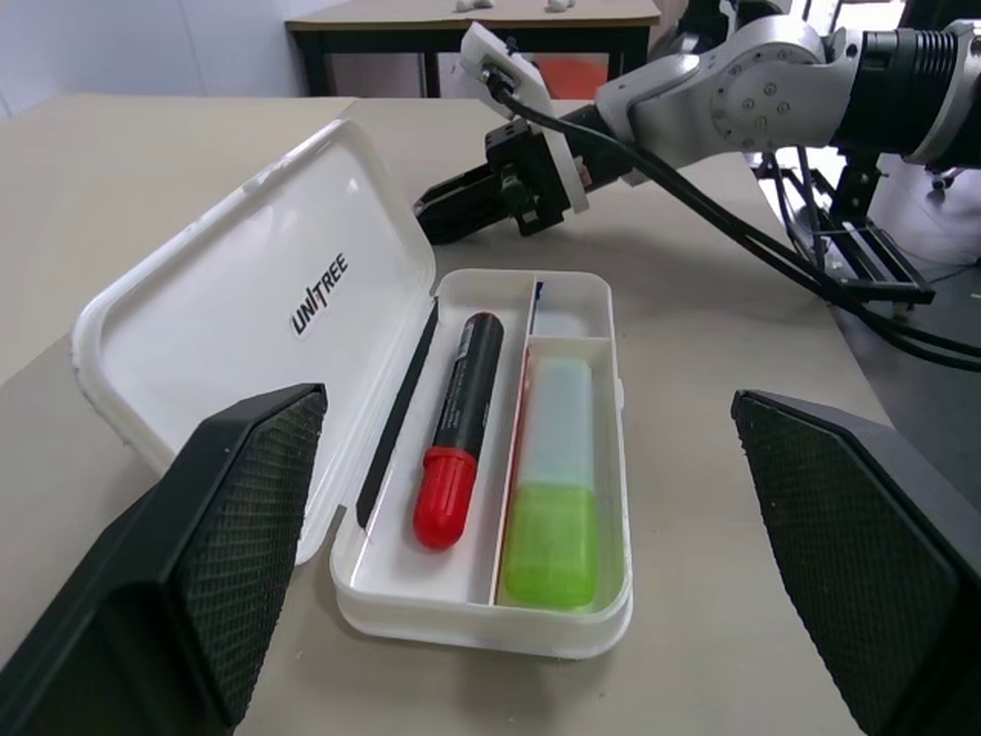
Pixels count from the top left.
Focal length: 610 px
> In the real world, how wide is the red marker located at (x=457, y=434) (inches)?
Approx. 0.7 inches.
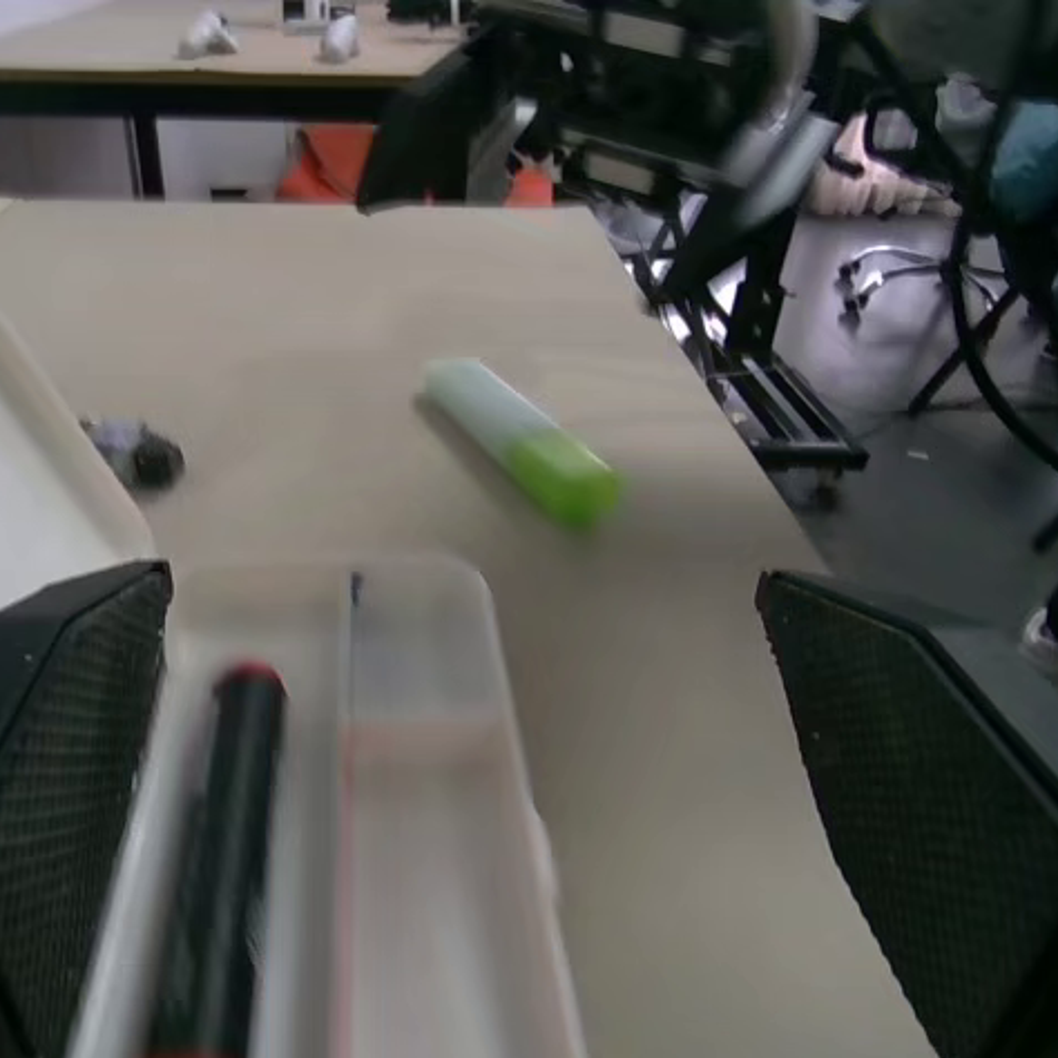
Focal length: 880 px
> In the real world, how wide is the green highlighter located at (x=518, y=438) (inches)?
Approx. 1.0 inches.
